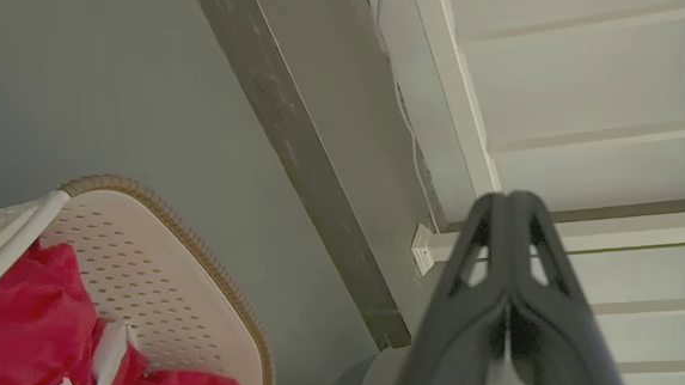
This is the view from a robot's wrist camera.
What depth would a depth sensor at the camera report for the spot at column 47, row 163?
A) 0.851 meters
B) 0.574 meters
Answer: B
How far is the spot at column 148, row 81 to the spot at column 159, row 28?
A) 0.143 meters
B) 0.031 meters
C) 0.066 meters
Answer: C
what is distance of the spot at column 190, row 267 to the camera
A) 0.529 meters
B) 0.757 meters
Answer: A
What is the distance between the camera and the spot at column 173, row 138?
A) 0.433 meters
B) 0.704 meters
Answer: B
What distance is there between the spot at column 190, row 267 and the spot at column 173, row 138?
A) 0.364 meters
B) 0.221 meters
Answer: B
